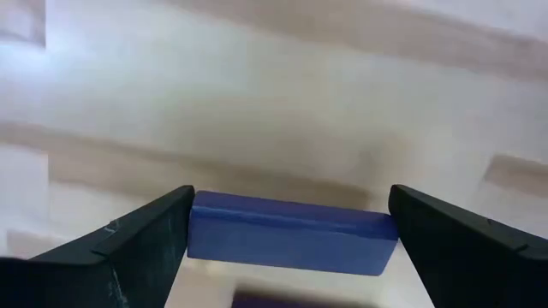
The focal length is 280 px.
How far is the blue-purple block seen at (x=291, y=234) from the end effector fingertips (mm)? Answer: 16 mm
